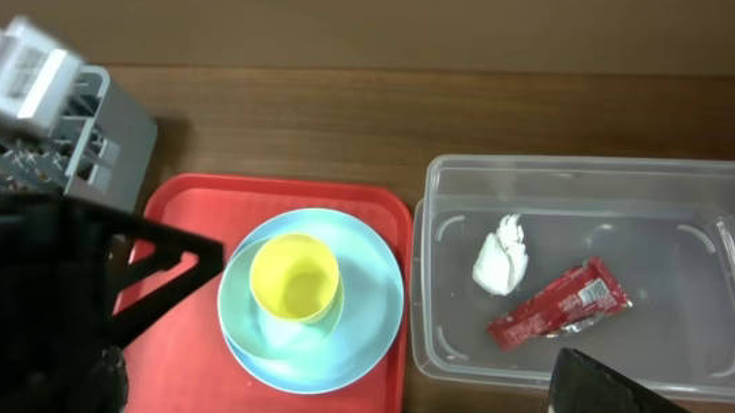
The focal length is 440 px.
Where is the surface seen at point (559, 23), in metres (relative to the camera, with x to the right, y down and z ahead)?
(0.207, -0.198, 0.491)

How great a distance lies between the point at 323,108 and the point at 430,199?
232 millimetres

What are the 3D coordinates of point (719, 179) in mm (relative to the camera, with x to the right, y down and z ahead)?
(299, -23, 395)

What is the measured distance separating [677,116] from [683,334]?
0.25 m

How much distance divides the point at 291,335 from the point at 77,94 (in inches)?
14.73

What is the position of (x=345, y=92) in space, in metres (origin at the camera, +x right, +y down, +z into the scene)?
(-0.029, -0.146, 0.562)

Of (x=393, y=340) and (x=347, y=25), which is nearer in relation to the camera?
(x=393, y=340)

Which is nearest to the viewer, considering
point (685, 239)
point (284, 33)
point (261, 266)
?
point (261, 266)

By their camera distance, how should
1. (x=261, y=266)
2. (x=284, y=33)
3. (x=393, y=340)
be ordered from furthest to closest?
(x=284, y=33)
(x=393, y=340)
(x=261, y=266)

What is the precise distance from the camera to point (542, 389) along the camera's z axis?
1.359 feet

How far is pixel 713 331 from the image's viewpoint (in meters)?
0.43

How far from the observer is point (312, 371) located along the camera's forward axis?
0.42 meters

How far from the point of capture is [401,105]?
55.1 cm

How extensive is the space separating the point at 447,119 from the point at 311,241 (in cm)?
25.4

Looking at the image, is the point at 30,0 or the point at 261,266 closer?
the point at 261,266

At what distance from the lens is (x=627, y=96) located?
1.784 feet

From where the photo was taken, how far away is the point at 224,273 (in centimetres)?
44.4

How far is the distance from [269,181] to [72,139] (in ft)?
0.77

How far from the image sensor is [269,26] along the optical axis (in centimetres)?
51.7

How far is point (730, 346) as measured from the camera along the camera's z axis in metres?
0.42

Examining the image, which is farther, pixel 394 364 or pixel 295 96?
pixel 295 96

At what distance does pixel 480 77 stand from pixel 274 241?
1.141 feet

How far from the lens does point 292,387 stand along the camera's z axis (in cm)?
41.0
